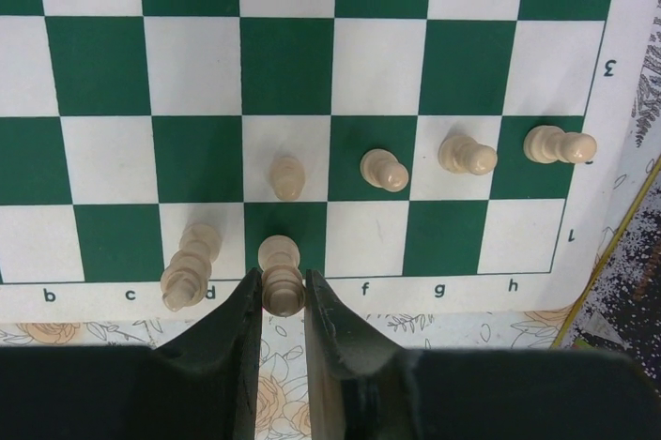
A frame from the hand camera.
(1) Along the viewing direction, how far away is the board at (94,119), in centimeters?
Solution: 16.6
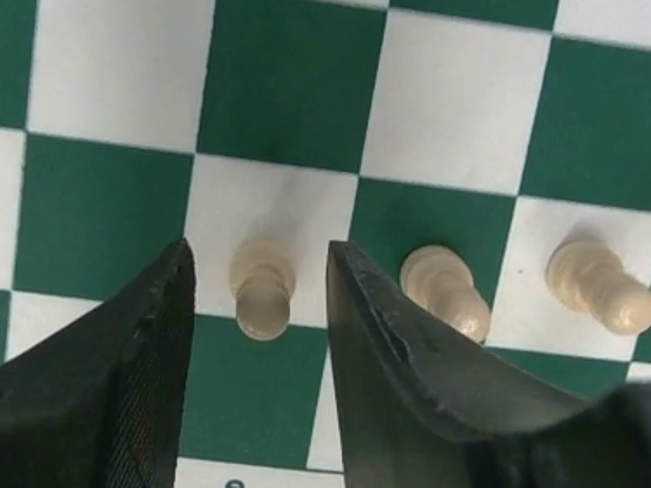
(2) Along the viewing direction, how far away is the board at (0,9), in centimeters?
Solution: 15.8
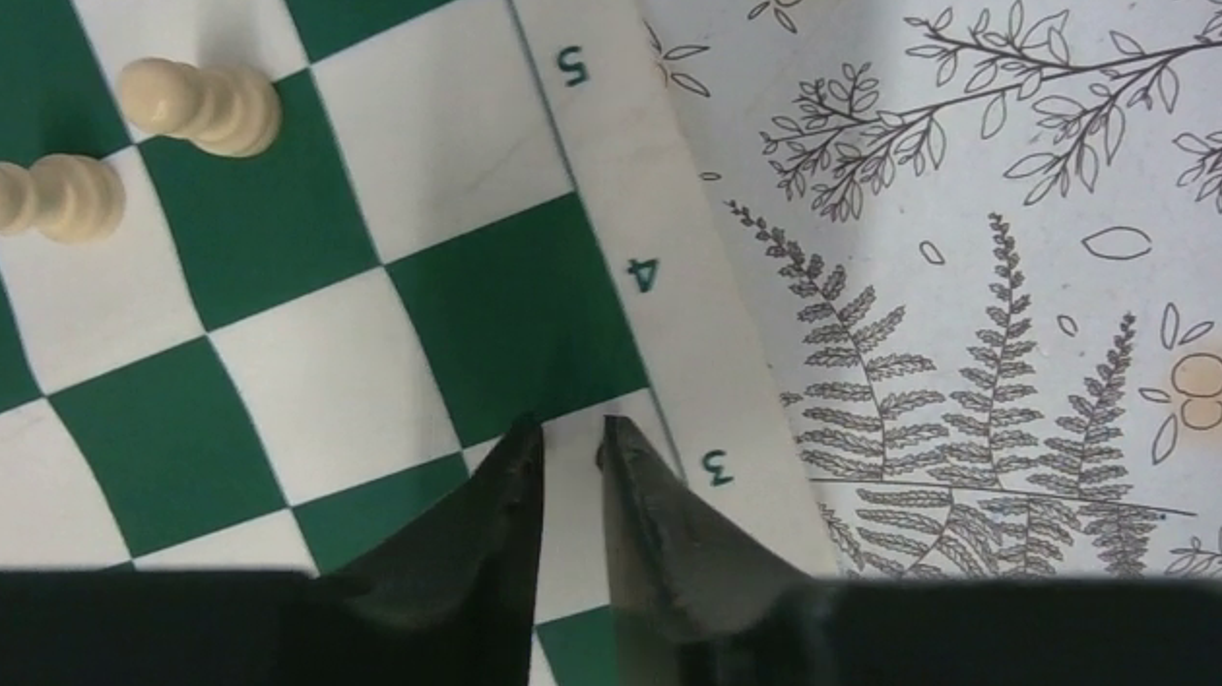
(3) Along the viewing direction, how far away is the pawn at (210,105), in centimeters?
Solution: 13.4
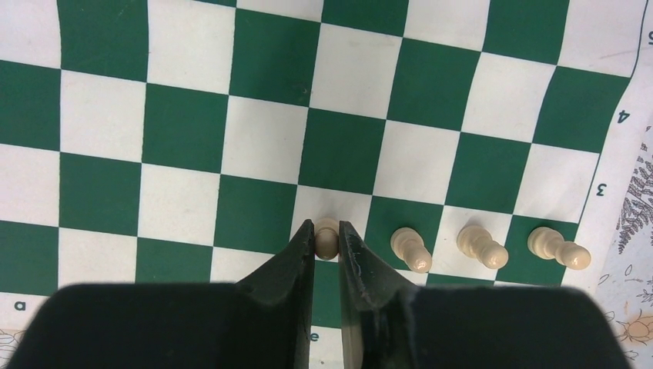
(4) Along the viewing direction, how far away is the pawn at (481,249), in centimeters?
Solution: 15.2
